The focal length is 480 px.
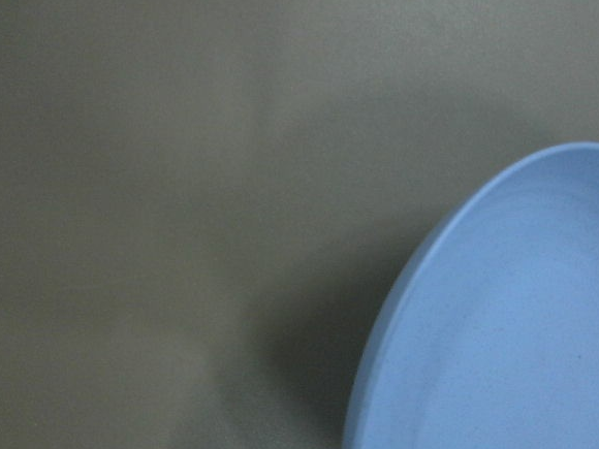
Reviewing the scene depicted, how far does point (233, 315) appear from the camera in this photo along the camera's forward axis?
215mm

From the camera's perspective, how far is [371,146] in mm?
228

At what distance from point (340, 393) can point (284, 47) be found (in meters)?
0.162

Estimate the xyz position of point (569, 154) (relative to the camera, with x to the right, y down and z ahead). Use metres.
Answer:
(0.108, -0.028, 0.191)

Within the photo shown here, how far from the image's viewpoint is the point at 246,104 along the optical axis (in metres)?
0.214

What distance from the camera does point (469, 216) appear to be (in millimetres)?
186

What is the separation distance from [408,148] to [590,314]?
114 millimetres

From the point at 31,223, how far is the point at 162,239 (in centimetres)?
5.2

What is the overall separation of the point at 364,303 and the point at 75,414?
13.4 cm

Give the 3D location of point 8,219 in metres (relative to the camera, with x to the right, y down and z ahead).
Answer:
(-0.117, -0.002, 0.195)

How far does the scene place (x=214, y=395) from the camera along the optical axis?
21.4 centimetres

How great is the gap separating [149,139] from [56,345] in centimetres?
9.4

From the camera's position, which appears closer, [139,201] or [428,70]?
[139,201]

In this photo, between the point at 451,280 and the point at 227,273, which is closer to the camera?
the point at 451,280

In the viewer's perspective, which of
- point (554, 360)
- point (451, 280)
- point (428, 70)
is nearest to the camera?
point (451, 280)

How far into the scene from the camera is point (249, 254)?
0.708ft

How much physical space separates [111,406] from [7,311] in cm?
5.7

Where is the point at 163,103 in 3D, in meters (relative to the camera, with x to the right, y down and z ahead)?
(-0.058, -0.052, 0.207)

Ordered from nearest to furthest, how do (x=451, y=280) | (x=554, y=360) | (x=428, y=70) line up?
1. (x=451, y=280)
2. (x=554, y=360)
3. (x=428, y=70)

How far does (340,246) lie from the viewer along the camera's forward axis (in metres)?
0.225

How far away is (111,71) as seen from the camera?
0.202 meters

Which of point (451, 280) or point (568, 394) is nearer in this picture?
point (451, 280)

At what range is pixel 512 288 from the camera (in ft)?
0.668
